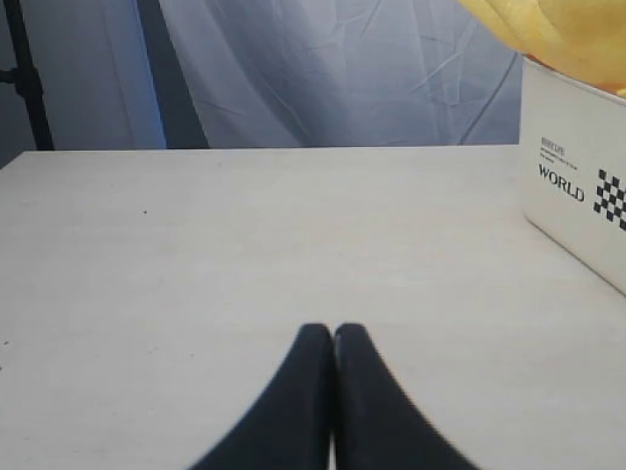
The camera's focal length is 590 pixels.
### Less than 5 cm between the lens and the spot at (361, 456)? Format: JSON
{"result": false}

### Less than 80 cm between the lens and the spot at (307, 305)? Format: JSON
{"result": true}

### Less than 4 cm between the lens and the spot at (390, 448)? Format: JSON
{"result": false}

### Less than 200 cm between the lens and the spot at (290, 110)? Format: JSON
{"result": true}

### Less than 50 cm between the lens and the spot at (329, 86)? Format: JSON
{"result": false}

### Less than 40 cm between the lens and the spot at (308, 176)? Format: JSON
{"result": false}

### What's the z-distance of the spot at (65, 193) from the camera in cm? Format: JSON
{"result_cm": 64.1}

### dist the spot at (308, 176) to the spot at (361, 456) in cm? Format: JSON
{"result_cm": 58.8}

